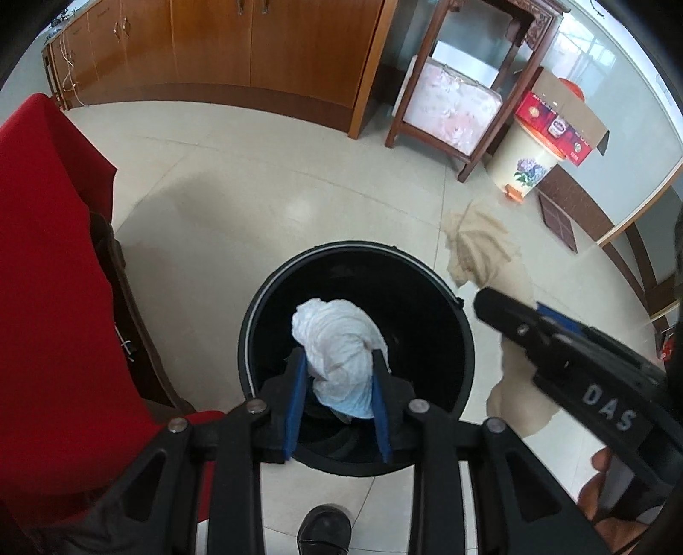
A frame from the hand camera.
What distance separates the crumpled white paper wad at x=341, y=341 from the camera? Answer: 10.8 cm
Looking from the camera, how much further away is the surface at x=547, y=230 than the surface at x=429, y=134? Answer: 10.9 cm
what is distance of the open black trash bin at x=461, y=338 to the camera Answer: 26.7 cm
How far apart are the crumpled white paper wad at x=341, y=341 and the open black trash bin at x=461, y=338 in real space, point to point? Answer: 21.5 cm
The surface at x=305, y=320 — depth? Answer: 12.3 cm
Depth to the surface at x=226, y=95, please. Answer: 72.3 cm
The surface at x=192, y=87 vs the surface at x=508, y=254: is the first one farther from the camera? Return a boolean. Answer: true
